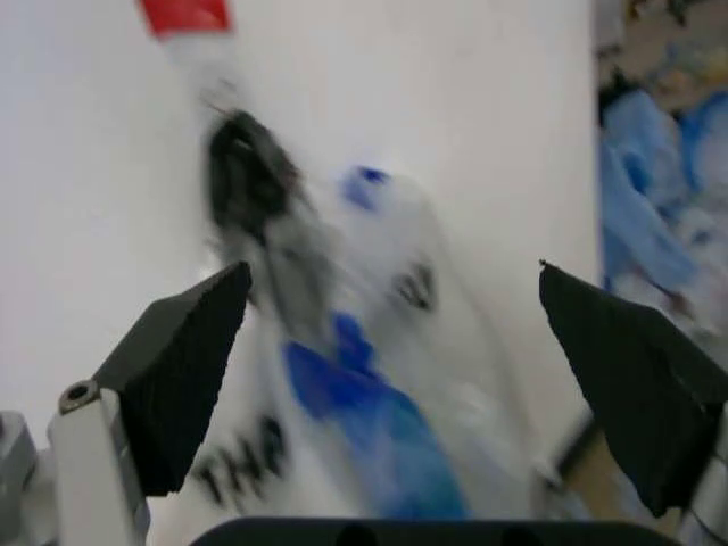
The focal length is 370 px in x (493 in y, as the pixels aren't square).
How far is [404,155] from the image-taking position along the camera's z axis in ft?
1.227

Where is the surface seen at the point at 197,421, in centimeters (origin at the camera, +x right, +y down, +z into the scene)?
(-4.2, 2.8, 9.3)

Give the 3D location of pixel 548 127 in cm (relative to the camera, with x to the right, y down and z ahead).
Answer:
(25.1, -14.8, 49.5)

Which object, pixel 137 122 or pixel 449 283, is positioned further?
pixel 449 283

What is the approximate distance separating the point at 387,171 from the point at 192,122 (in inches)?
7.00

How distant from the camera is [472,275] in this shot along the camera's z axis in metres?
0.459

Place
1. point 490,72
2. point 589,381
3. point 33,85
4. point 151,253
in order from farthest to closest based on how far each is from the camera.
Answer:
point 490,72, point 151,253, point 33,85, point 589,381

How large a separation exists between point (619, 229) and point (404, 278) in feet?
2.014

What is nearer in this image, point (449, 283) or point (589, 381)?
point (589, 381)

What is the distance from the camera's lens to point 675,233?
0.709m

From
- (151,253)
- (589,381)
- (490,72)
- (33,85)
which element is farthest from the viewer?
(490,72)

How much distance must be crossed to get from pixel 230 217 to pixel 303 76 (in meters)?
0.113

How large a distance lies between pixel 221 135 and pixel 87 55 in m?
0.087

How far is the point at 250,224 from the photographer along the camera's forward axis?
26.6 centimetres

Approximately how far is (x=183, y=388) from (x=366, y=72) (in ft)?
0.986

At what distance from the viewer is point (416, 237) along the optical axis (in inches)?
13.81

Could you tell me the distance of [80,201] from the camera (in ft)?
0.799

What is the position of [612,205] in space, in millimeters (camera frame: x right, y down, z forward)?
(498, -104, 729)

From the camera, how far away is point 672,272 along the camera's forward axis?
67.5 centimetres

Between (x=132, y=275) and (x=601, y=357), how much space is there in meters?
0.287

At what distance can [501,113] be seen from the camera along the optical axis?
1.442 ft

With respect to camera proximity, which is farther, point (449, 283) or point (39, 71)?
point (449, 283)

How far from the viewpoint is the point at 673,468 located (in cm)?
7.5
